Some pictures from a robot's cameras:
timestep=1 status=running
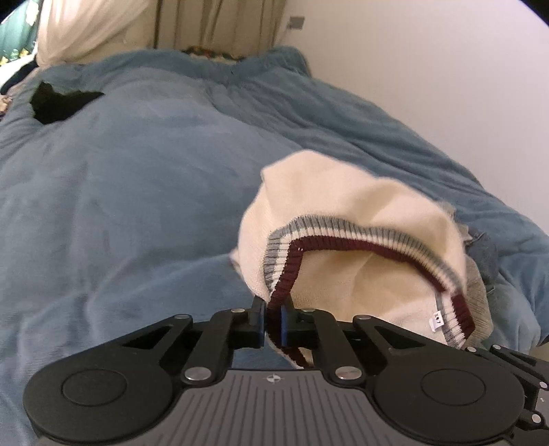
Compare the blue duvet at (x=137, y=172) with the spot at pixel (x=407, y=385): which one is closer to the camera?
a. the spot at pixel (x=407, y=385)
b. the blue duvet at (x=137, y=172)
a
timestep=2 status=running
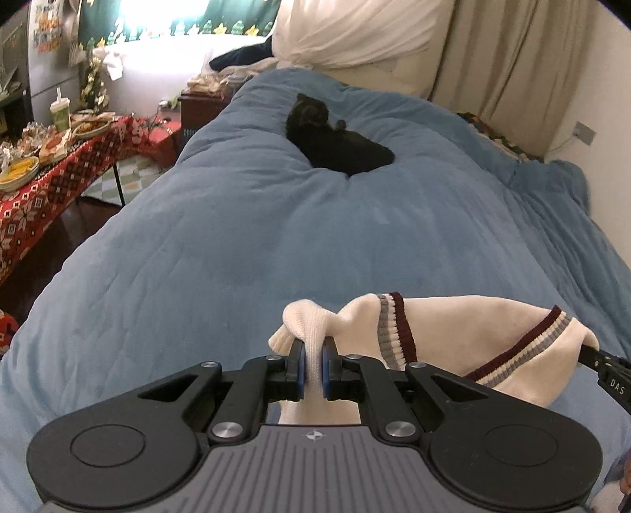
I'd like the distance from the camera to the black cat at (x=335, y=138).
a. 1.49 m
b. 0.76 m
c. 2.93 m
b
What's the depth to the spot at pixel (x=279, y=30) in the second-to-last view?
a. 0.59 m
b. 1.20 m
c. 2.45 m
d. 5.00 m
b
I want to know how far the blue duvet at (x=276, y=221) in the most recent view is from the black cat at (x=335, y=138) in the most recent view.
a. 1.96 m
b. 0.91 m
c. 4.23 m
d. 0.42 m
d
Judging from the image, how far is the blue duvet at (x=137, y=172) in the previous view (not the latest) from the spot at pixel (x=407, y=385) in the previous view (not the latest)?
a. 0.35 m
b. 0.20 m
a
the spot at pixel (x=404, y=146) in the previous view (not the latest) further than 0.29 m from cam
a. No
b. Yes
b
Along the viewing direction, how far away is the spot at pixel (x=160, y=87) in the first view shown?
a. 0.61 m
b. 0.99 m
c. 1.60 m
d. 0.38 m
a
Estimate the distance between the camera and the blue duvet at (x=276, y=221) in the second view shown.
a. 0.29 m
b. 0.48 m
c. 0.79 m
b
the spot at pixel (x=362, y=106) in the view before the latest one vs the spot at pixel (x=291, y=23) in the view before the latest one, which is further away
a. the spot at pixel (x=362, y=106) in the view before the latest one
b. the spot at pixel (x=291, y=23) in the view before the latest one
b
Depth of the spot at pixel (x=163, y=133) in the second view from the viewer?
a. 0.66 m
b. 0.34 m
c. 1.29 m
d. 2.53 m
c
